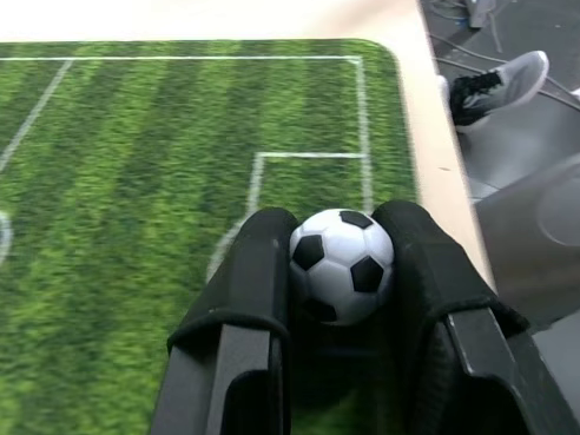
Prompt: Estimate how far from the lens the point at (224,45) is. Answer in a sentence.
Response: The distance from the camera to the point at (224,45) is 0.184 m.

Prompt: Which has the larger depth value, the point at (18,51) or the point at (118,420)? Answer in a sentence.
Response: Looking at the point at (18,51) and the point at (118,420), the one further back is the point at (18,51).

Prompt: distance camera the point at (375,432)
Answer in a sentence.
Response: The point at (375,432) has a depth from the camera of 0.084 m.

